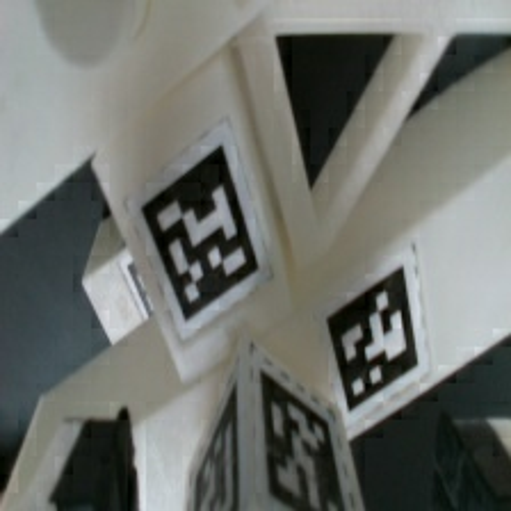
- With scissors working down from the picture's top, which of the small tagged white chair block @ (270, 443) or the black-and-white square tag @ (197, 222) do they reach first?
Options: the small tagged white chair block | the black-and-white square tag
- the black-and-white square tag
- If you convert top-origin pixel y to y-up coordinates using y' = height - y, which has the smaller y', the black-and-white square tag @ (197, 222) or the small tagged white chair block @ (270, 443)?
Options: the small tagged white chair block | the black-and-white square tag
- the small tagged white chair block
